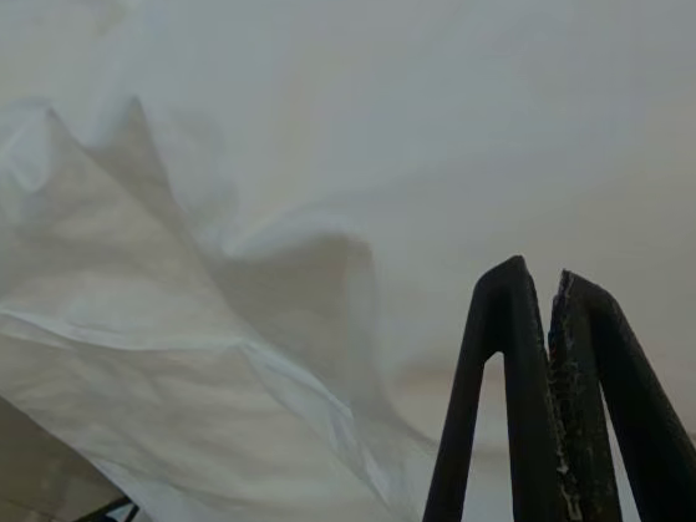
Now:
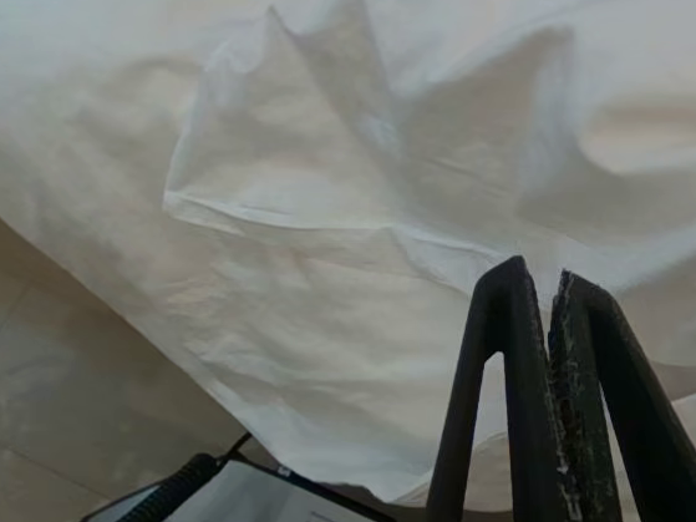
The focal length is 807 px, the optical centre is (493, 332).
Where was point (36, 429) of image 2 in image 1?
out of view
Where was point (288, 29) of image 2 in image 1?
[74, 139]
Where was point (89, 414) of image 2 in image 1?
[4, 424]
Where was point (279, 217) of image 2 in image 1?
[110, 337]
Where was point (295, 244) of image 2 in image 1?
[135, 364]
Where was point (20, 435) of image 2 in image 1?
out of view
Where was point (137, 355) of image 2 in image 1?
hidden
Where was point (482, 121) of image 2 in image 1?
[301, 293]
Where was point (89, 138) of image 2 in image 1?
out of view
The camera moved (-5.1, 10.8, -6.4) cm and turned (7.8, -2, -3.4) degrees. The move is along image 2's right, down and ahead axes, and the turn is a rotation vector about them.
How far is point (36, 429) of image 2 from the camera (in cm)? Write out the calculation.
Same point in image 1: out of view, so can't triangulate
Depth by eye ~ 106.7 cm
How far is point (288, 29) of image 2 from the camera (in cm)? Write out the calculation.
Same point in image 1: (74, 139)
Lens distortion: small
With the camera's turn undone = (74, 139) rotated by (-7.8, 2, 3.4) degrees = (127, 232)
Parallax in y = 232 - 29 = 203 px
Pixels from centre = 232 - 332 = -100 px
Depth = (focal length * move down - pixels from centre * move ahead) / parallax = (807 * 10.8 - (-100) * (-6.4)) / 203 = (8715.6 - 640) / 203 = 8075.6 / 203 = 39.8 cm
